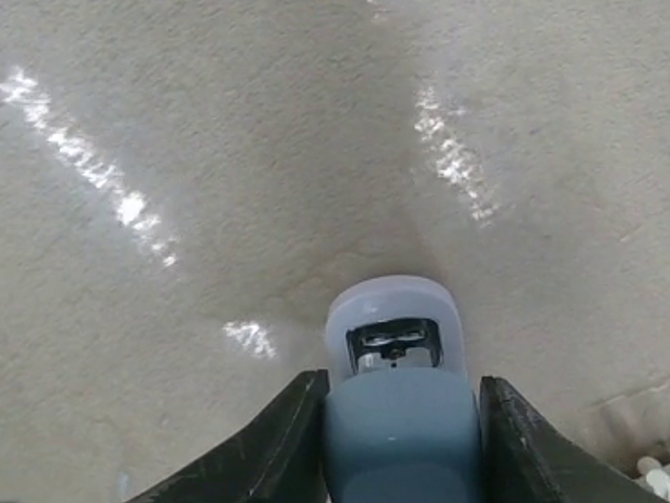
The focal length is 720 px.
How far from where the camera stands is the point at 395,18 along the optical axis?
14.0 centimetres

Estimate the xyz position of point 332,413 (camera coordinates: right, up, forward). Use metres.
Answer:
(0.000, -0.028, 0.120)

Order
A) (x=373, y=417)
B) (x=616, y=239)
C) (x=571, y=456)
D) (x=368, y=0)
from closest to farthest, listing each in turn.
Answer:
(x=571, y=456)
(x=373, y=417)
(x=368, y=0)
(x=616, y=239)

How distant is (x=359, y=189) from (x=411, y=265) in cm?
2.1

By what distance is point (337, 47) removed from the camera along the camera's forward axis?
142 mm

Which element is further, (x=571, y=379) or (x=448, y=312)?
(x=571, y=379)

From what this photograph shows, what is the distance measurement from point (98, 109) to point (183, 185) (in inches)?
0.82

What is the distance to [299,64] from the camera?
143mm

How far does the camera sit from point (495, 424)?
0.379ft

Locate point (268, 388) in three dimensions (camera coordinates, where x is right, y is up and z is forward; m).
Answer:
(-0.015, -0.033, 0.170)

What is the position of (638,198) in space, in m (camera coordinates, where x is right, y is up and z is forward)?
(0.069, 0.012, 0.158)

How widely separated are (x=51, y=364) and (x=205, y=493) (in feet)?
0.303

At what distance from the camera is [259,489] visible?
0.280 ft

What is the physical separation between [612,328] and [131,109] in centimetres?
12.0

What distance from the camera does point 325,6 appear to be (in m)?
0.139

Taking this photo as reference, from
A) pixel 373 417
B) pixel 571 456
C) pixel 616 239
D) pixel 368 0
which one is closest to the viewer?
pixel 571 456

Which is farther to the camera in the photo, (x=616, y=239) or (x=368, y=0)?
(x=616, y=239)

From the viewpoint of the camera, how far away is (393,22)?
0.141 meters

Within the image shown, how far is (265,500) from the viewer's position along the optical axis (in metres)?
0.082

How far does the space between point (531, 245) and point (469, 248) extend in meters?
0.014

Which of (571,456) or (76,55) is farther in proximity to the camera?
(76,55)

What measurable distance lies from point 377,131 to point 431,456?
2.70 inches

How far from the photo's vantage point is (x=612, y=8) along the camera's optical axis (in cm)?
14.2
